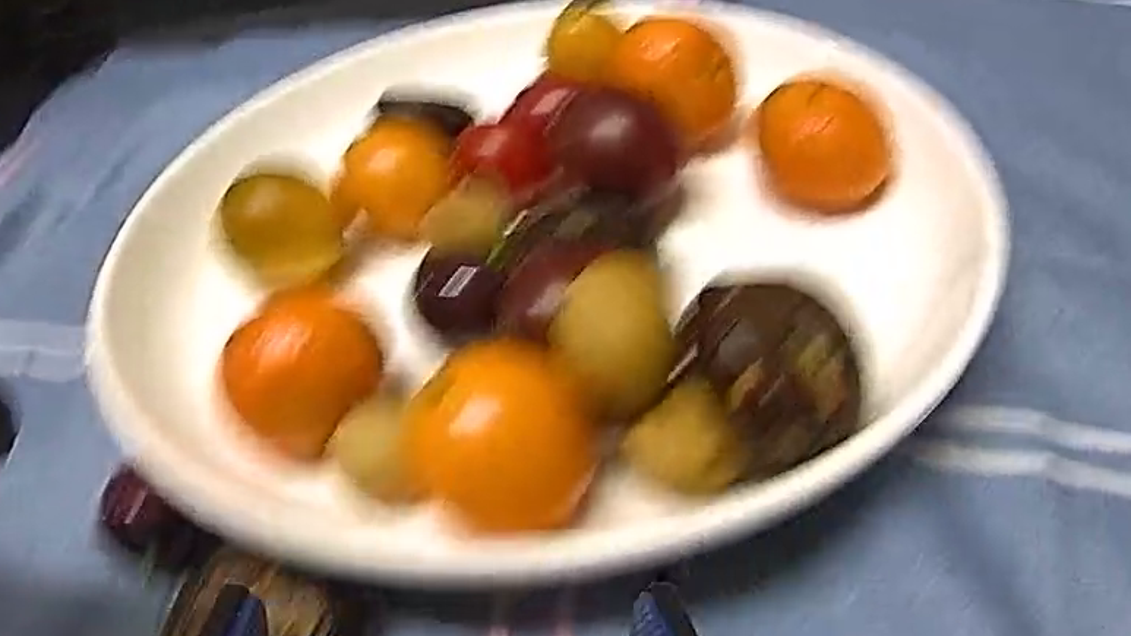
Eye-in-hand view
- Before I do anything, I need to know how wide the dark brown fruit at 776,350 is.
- Approximately 3.8 centimetres.
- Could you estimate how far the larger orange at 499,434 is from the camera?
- That's 16.8 centimetres.
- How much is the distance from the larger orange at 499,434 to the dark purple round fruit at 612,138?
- It comes to 11.6 centimetres.
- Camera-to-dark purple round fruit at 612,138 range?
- Around 24.6 centimetres.
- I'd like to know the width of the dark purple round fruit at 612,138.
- Best guess: 3.9 centimetres.
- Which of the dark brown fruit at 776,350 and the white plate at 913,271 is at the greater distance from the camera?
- The white plate is more distant.
